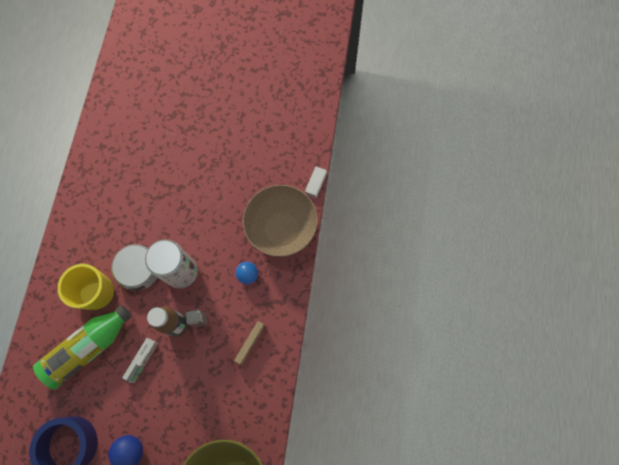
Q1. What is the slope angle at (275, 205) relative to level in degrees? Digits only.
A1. 47

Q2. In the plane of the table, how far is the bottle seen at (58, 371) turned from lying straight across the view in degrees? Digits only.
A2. 41

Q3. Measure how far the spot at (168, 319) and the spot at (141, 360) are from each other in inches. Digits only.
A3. 5.1

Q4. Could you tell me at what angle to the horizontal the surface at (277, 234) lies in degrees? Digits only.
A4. 0

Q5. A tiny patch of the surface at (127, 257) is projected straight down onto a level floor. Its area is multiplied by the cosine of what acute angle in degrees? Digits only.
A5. 0

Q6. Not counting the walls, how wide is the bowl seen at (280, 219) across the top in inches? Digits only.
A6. 5.3

